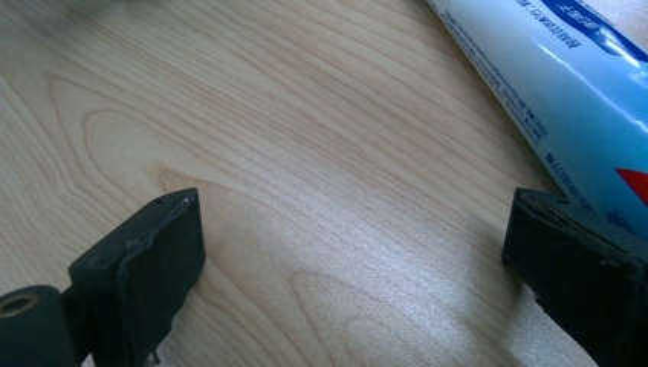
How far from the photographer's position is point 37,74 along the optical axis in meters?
0.135

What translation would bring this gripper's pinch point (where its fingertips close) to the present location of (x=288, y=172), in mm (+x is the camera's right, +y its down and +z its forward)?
(-21, -10, 1)

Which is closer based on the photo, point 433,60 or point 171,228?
point 171,228

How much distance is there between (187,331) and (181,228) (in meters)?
0.036

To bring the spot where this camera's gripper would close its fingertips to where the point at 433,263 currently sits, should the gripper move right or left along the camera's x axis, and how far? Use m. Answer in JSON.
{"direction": "right", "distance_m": 0.024}

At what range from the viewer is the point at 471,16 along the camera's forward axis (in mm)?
122

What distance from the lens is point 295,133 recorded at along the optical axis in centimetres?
12.0

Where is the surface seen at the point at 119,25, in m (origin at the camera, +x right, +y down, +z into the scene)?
(-0.092, -0.071, 0.148)

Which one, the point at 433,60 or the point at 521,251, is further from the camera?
the point at 433,60

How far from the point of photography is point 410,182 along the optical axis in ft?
0.364

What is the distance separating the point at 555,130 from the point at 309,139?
0.250 feet

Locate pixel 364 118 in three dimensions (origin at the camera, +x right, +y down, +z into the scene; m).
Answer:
(0.015, -0.024, 0.123)

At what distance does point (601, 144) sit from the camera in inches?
3.40

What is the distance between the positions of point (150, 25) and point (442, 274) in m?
0.157

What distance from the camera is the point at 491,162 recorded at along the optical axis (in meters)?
0.114

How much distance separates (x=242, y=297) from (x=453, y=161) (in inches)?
3.20

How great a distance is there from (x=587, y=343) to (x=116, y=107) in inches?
6.16

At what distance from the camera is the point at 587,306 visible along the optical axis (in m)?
0.063

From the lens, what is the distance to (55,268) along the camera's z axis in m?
0.098

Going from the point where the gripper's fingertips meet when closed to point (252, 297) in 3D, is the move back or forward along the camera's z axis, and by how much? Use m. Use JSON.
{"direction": "back", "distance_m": 0.018}

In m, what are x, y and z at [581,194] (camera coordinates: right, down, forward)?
(0.073, 0.003, 0.093)

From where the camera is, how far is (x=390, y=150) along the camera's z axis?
11.7 cm

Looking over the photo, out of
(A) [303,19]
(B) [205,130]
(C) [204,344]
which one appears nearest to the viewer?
(C) [204,344]

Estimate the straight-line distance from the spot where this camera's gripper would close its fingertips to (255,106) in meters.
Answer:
0.051

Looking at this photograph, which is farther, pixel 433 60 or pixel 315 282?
pixel 433 60

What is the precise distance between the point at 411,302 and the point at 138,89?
0.415 feet

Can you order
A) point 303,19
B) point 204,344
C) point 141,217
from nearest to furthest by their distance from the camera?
point 141,217, point 204,344, point 303,19
